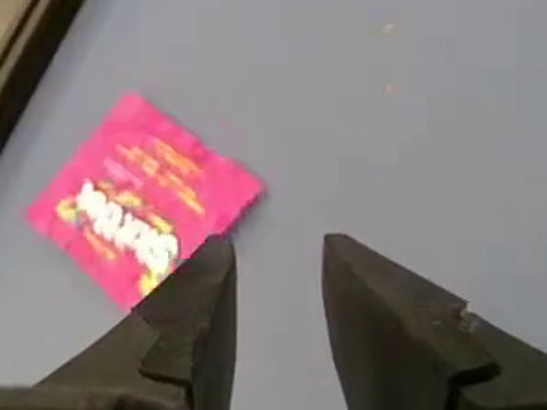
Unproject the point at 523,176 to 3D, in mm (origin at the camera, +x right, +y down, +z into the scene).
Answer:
(83, -10, 206)

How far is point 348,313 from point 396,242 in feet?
0.40

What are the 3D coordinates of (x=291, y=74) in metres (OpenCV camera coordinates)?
(0.007, -0.055, 0.250)

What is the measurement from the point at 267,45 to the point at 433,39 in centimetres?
7.0

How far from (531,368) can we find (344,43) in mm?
200

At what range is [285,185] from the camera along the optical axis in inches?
9.23

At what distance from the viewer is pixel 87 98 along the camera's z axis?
0.29m

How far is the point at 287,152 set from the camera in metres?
0.24

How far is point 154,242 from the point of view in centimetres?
24.1

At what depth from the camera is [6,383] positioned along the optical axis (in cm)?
24.9

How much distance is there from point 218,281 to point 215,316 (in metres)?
0.01

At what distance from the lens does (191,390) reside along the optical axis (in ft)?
0.20

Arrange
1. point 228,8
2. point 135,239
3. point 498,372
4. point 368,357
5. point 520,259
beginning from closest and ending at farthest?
1. point 498,372
2. point 368,357
3. point 520,259
4. point 135,239
5. point 228,8

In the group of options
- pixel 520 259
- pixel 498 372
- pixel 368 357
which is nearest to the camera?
pixel 498 372

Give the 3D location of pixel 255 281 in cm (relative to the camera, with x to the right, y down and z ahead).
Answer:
(-0.7, 2.8, 22.6)

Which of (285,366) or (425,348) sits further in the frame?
(285,366)

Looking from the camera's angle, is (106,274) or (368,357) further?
(106,274)

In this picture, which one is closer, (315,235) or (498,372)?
(498,372)

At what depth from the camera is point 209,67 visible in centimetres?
26.5

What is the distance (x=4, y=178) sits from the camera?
0.29 meters

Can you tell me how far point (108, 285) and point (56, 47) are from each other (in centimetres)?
14.0

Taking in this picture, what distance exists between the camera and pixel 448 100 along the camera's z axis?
0.731 ft
